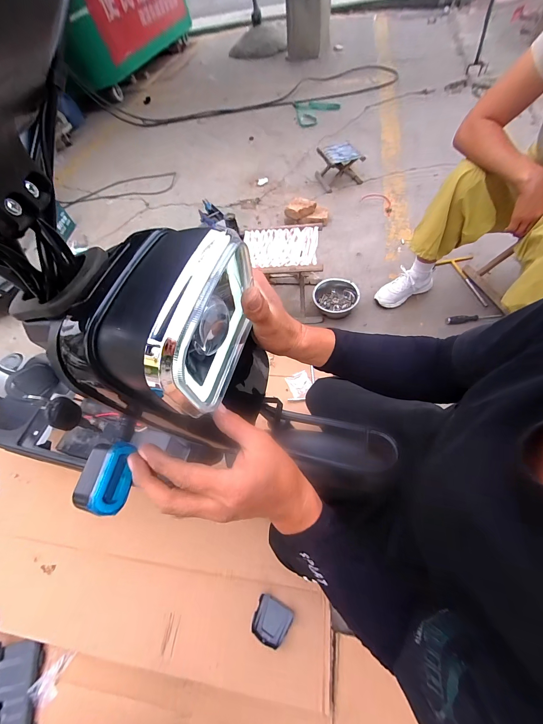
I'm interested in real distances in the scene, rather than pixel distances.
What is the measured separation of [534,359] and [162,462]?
0.34 m

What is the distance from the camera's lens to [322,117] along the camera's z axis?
208.6cm

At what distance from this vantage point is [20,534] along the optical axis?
2.822 ft

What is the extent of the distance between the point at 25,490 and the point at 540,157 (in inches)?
70.76

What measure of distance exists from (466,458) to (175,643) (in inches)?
32.09

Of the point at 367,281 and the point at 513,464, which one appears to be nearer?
the point at 513,464

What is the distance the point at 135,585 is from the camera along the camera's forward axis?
752 millimetres

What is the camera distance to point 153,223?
1740 mm

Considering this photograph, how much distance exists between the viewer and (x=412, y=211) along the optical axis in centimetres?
149.5

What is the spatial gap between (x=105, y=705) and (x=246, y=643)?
1.200 feet

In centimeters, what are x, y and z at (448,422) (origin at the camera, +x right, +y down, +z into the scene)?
(21.5, 7.3, 34.5)

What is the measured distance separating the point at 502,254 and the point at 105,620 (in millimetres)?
1757

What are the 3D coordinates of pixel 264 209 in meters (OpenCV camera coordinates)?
(-0.039, -0.847, 1.575)

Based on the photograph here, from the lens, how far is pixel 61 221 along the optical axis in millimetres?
1656

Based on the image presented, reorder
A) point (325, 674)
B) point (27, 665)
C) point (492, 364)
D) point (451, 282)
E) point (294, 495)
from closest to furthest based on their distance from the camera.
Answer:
point (294, 495)
point (492, 364)
point (325, 674)
point (27, 665)
point (451, 282)

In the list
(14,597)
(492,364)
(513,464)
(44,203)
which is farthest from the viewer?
(14,597)

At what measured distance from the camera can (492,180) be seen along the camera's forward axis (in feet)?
2.51

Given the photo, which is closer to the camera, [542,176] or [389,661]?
[389,661]

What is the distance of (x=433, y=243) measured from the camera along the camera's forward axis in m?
0.90

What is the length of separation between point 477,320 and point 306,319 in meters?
0.64

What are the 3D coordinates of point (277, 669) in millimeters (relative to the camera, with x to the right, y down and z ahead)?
(14, 682, 626)

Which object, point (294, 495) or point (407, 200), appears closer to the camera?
point (294, 495)

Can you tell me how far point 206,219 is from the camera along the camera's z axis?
1.46 metres
